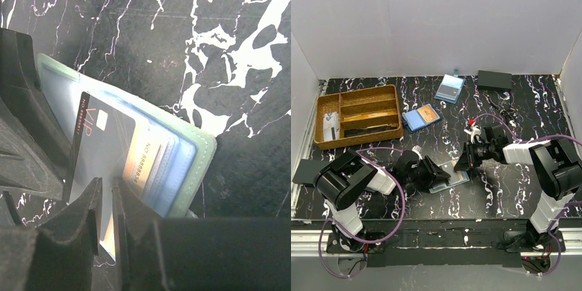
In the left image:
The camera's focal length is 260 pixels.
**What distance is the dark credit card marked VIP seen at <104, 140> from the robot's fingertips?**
28 millimeters.

